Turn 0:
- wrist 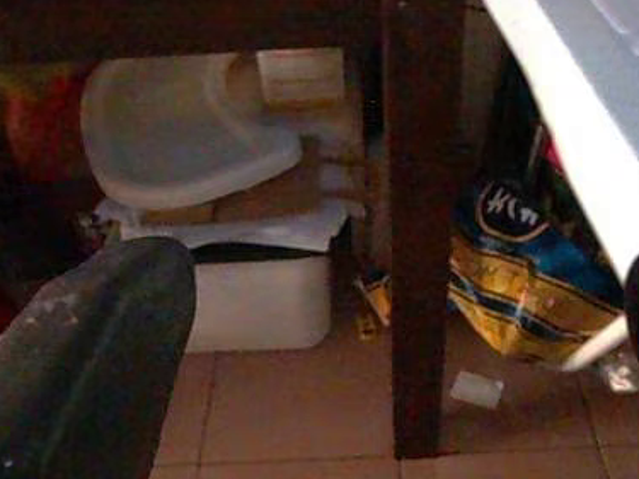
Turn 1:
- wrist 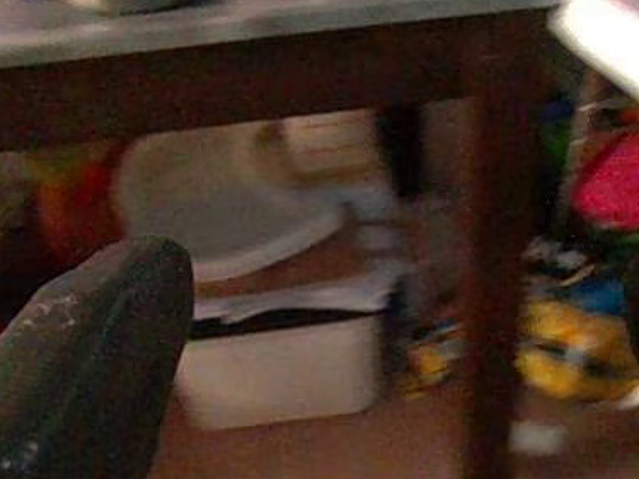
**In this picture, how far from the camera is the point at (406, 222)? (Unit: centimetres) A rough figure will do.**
I'd say 103cm.

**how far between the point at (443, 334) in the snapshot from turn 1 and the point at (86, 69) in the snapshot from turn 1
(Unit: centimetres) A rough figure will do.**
Just about 67cm.

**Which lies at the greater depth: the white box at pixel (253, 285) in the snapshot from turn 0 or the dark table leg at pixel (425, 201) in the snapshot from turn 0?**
The white box is further.

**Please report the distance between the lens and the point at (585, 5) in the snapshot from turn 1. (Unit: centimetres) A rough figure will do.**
I'd say 48cm.

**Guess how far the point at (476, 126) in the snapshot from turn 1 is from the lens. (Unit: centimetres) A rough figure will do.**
Looks like 58cm.

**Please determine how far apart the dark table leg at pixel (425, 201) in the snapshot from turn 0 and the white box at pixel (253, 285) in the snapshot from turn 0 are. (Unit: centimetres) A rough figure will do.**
~39cm

